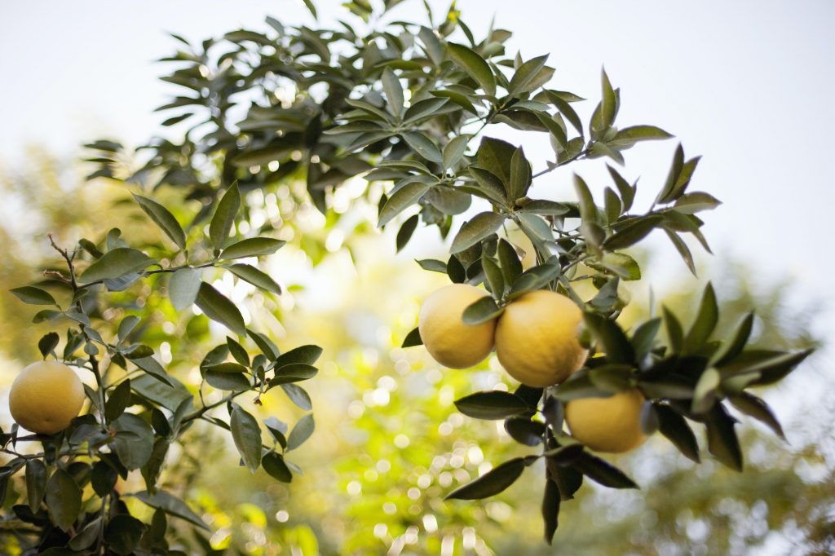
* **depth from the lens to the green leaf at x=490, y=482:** 591 millimeters.
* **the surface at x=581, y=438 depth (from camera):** 543 millimeters.
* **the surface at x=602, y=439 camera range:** 532 millimeters.
